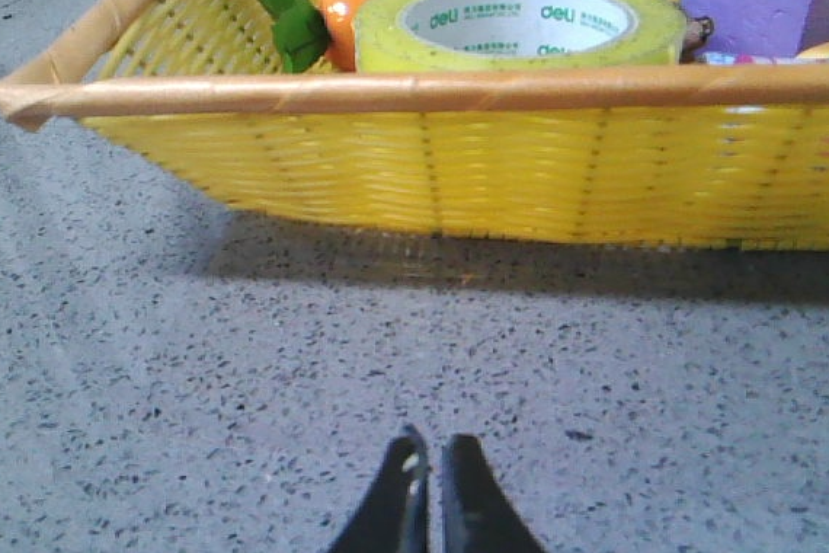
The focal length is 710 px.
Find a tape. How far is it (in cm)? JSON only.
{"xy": [498, 21], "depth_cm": 28.4}
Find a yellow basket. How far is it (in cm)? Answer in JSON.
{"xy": [701, 156], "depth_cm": 18.2}
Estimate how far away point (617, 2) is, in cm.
24.9
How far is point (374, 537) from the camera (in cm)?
8.3
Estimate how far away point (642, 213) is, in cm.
20.8
